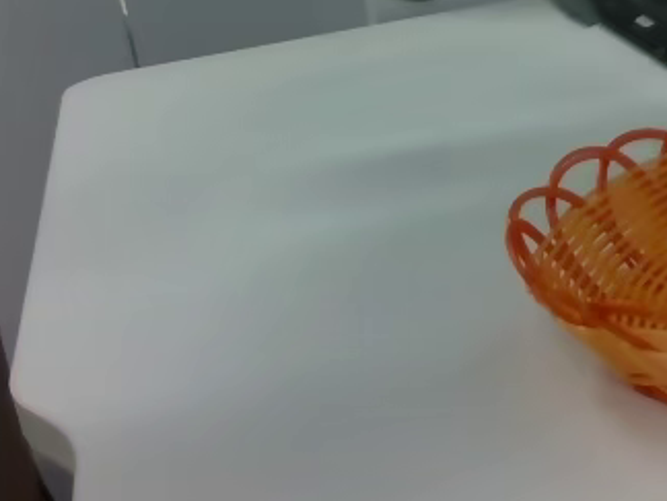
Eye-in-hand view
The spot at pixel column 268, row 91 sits 708mm from the camera.
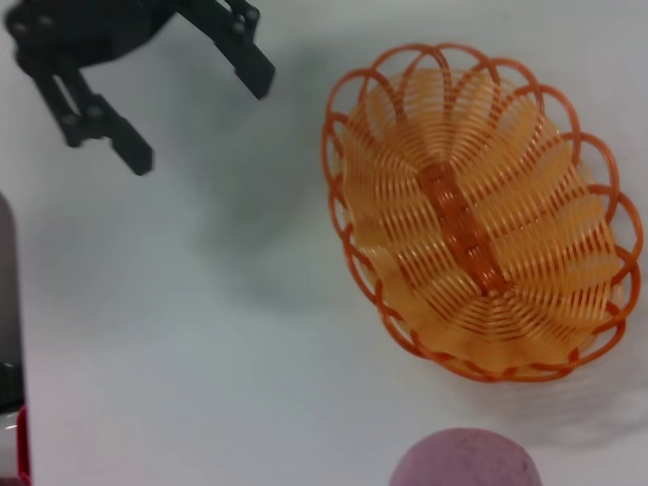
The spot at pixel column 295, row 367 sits 304mm from the camera.
